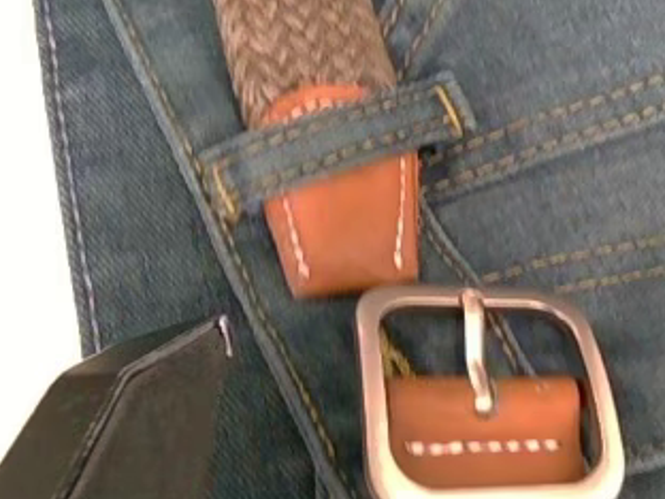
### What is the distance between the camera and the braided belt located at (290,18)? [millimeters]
Estimated at 154 millimetres.

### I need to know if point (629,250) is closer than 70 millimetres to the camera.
No

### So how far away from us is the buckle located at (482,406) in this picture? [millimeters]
The camera is 122 millimetres from the buckle located at (482,406).

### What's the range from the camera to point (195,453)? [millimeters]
About 91 millimetres.

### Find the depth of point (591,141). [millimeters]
Somewhere near 150 millimetres.

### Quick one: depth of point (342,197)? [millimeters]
It's roughly 143 millimetres from the lens.

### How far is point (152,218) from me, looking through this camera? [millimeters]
Looks like 149 millimetres.

